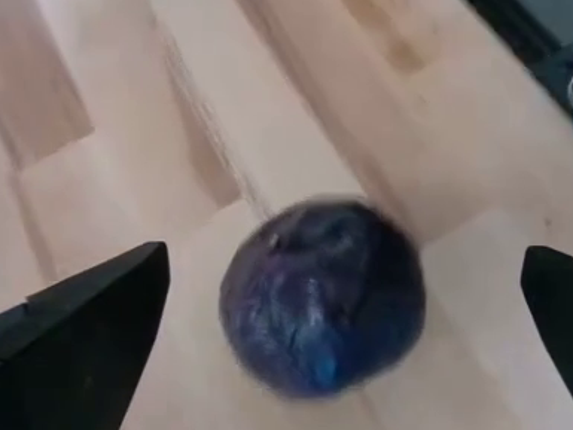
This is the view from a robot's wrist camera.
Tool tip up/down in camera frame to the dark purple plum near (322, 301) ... down
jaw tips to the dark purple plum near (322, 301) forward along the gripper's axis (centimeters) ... 1.8
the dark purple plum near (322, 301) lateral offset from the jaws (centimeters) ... 0.8 to the left
